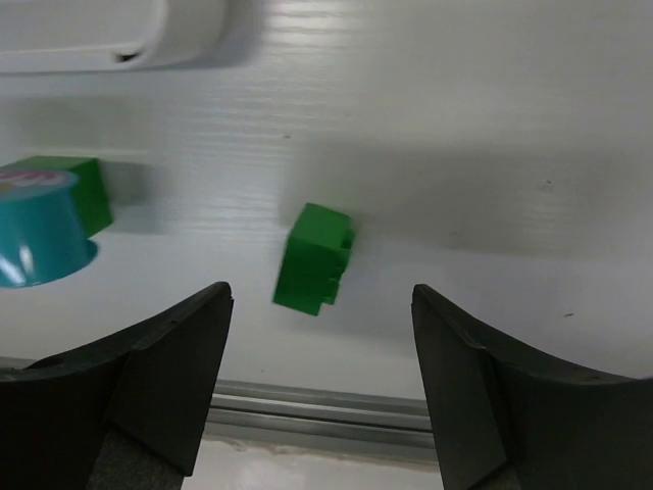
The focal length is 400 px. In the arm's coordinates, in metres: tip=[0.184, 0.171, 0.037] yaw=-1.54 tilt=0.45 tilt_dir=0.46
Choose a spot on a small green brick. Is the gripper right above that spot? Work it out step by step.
Small green brick: pixel (315, 258)
Going straight down, the gripper lands at: (320, 292)
Offset right in the picture: about -0.001 m
Offset up in the picture: about 0.014 m
Picture right, in the arm's axes = (cos(yaw), sin(yaw)) = (cos(-1.54), sin(-1.54)) = (0.031, -1.000)
Picture up, in the arm's axes = (-sin(yaw), cos(yaw)) = (1.000, 0.031)
Move = offset right * picture right + offset up * picture up = -0.001 * (0.031, -1.000) + 0.014 * (1.000, 0.031) = (0.014, 0.001) m
New position = tip + move = (0.184, 0.171) + (0.014, 0.001) = (0.198, 0.172) m
Distance to move = sqrt(0.014^2 + 0.001^2) = 0.014 m
Lined up (within 0.02 m)? 0.014 < 0.02, so yes
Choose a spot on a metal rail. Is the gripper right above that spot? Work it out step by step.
Metal rail: pixel (316, 403)
Going straight down, the gripper lands at: (320, 292)
Offset right in the picture: about -0.011 m
Offset up in the picture: about -0.095 m
Picture right, in the arm's axes = (cos(yaw), sin(yaw)) = (cos(-1.54), sin(-1.54)) = (0.031, -1.000)
Picture up, in the arm's axes = (-sin(yaw), cos(yaw)) = (1.000, 0.031)
Move = offset right * picture right + offset up * picture up = -0.011 * (0.031, -1.000) + (-0.095) * (1.000, 0.031) = (-0.095, 0.008) m
New position = tip + move = (0.184, 0.171) + (-0.095, 0.008) = (0.089, 0.179) m
Distance to move = sqrt((-0.095)^2 + 0.008^2) = 0.095 m
Lined up (within 0.02 m)? 0.095 >= 0.02, so no
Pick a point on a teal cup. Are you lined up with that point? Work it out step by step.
Teal cup: pixel (35, 225)
Going straight down, the gripper lands at: (320, 292)
Offset right in the picture: about -0.096 m
Offset up in the picture: about 0.028 m
Picture right, in the arm's axes = (cos(yaw), sin(yaw)) = (cos(-1.54), sin(-1.54)) = (0.031, -1.000)
Picture up, in the arm's axes = (-sin(yaw), cos(yaw)) = (1.000, 0.031)
Move = offset right * picture right + offset up * picture up = -0.096 * (0.031, -1.000) + 0.028 * (1.000, 0.031) = (0.025, 0.097) m
New position = tip + move = (0.184, 0.171) + (0.025, 0.097) = (0.209, 0.268) m
Distance to move = sqrt(0.025^2 + 0.097^2) = 0.100 m
Lined up (within 0.02 m)? 0.100 >= 0.02, so no
